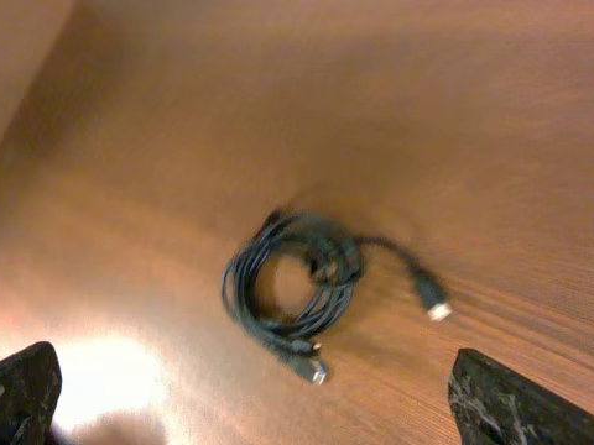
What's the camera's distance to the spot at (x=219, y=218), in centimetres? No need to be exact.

48 centimeters.

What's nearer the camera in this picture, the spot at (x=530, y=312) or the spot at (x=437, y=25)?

The spot at (x=530, y=312).

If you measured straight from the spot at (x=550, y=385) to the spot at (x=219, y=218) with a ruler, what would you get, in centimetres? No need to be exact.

35 centimeters.

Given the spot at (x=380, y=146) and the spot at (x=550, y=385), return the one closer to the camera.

The spot at (x=550, y=385).

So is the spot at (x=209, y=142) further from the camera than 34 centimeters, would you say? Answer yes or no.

Yes.

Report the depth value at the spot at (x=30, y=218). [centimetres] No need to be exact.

66 centimeters.

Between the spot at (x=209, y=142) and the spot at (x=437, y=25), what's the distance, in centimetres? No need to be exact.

30 centimeters.

